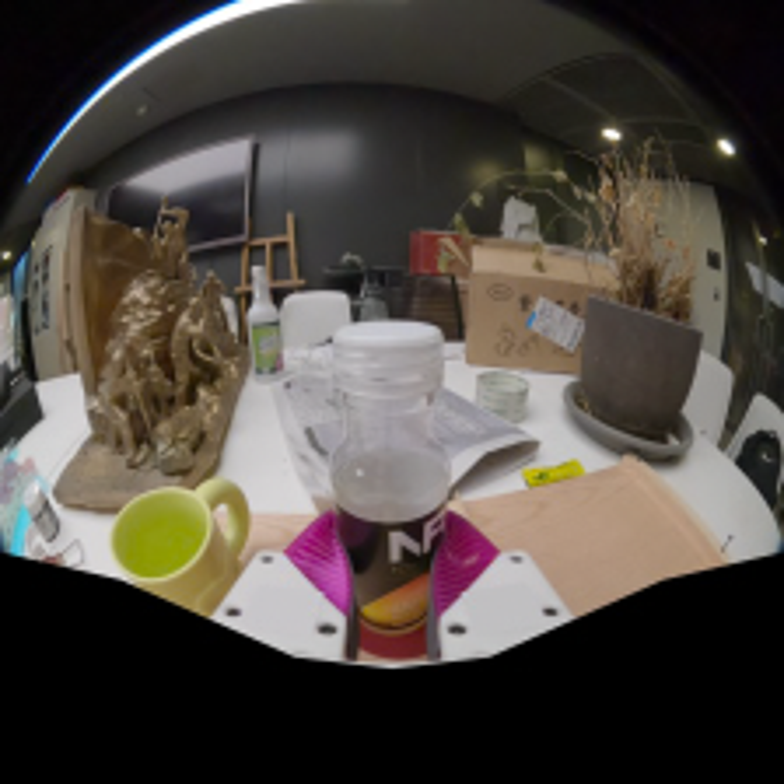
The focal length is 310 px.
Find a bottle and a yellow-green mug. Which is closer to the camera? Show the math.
Bottle: pixel (390, 474), depth ~ 9.8 cm
Yellow-green mug: pixel (166, 544), depth ~ 14.5 cm
Comparison: 9.8 < 14.5
Closer: bottle
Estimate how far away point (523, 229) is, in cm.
181.0
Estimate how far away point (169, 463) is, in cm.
24.1
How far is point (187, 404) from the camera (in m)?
0.381
